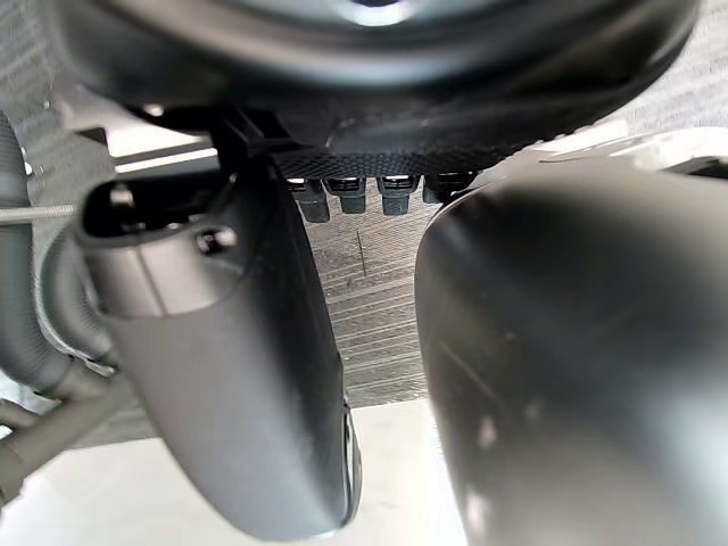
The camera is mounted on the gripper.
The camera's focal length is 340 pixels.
From where the picture was taken, pixel (516,209) is about 84 millimetres away.
Of the pair pixel (139,85) and pixel (306,151), the one farther out is pixel (306,151).
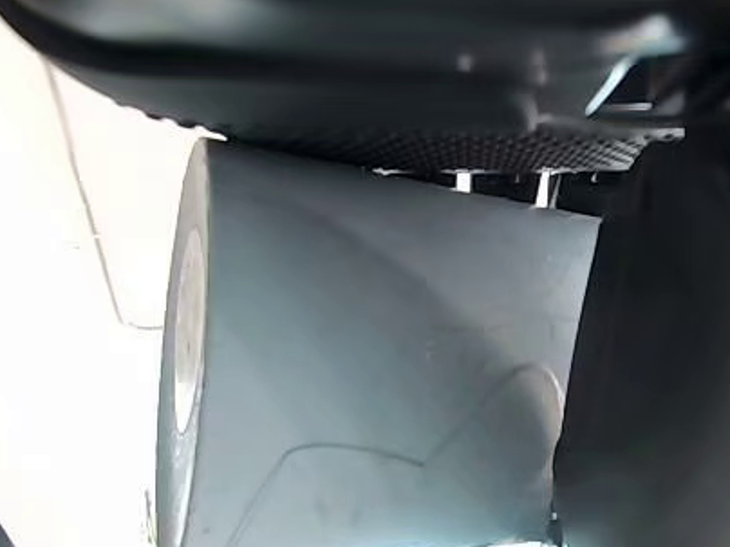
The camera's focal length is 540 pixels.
From where the picture was taken, pixel (291,408) is about 71 millimetres away.
